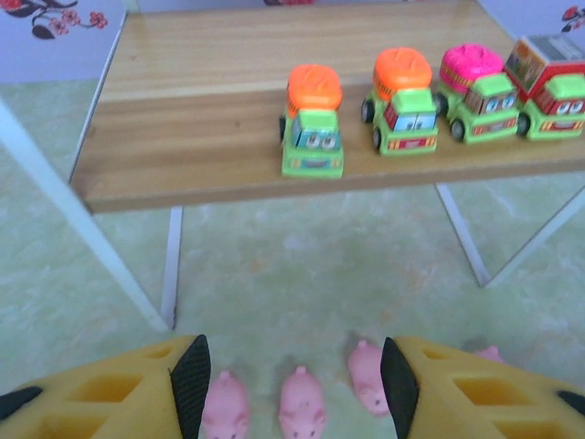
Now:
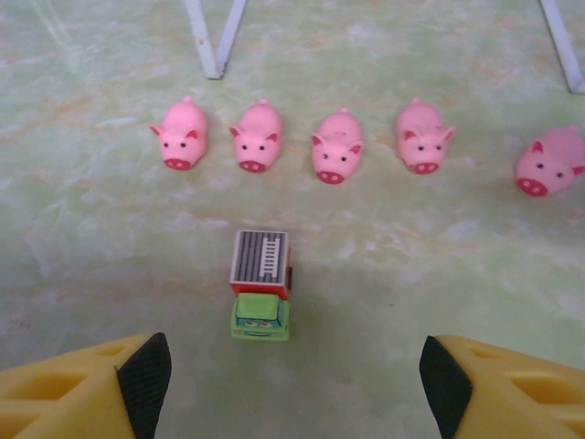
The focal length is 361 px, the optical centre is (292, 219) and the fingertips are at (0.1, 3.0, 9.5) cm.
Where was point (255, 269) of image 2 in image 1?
out of view
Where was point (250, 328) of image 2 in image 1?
out of view
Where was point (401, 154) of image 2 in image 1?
[360, 400]
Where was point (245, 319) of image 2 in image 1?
out of view
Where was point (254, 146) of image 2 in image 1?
[226, 438]
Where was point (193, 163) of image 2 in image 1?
out of view
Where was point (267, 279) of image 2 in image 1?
out of view
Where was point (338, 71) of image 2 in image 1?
[284, 298]
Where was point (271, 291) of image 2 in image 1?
out of view
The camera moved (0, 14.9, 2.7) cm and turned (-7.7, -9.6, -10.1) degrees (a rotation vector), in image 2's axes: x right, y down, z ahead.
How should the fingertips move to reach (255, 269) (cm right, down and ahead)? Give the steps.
In image 1: out of view, so can't triangulate
Depth by eye ≈ 17.2 cm
Right of the camera = (x - centre x) × depth / focal length = (255 - 292) × 17.2 / 361 = -1.8 cm
Down from the camera = (y - centre y) × depth / focal length = (269 - 219) × 17.2 / 361 = 2.4 cm
Offset = (right, down, depth) - fingertips = (-1.8, 2.4, 17.2) - (0.1, 3.0, 9.5) = (-1.9, -0.6, 7.7) cm
Is that point where the fingertips would close? no
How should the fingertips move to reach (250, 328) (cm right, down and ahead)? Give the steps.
In image 1: out of view, so can't triangulate
Depth by eye ≈ 18.0 cm
Right of the camera = (x - centre x) × depth / focal length = (250 - 292) × 18.0 / 361 = -2.1 cm
Down from the camera = (y - centre y) × depth / focal length = (328 - 219) × 18.0 / 361 = 5.4 cm
Offset = (right, down, depth) - fingertips = (-2.1, 5.4, 18.0) - (0.1, 3.0, 9.5) = (-2.2, 2.4, 8.5) cm
Is that point where the fingertips would close? no
